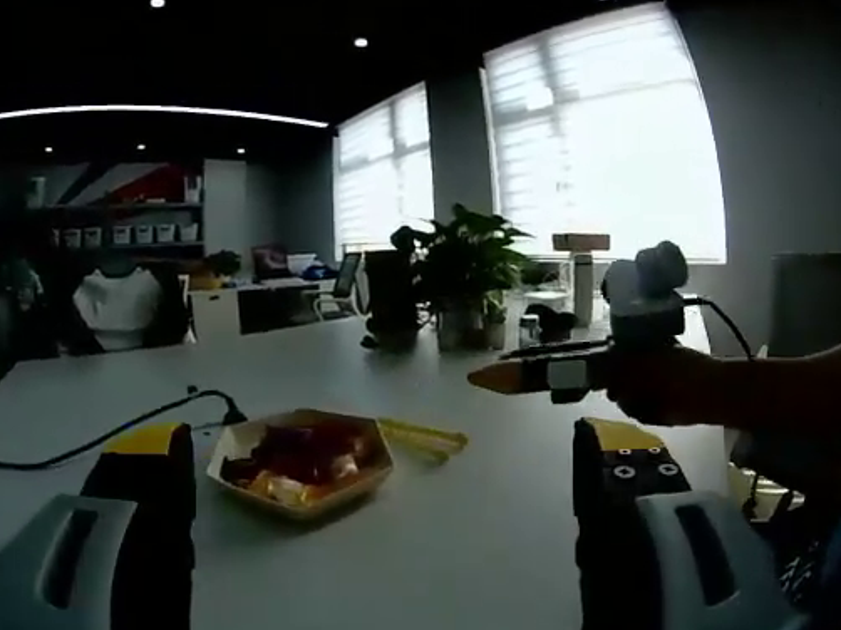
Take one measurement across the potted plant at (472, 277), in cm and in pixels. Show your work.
Actual span ≈ 30.1 cm
Endpoints: (420, 301), (523, 254)
Apparent span = √((523 - 420)² + (301 - 254)²) = 113 px
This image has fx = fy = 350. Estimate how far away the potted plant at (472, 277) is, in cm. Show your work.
Distance = focal length · actual span / apparent span = 350 · 30.1 / 113 = 93.2 cm
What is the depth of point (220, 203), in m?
4.599
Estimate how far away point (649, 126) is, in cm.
162.0
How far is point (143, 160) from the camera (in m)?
3.962
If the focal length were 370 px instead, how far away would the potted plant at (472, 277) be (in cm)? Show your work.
Distance = focal length · actual span / apparent span = 370 · 30.1 / 113 = 98.6 cm
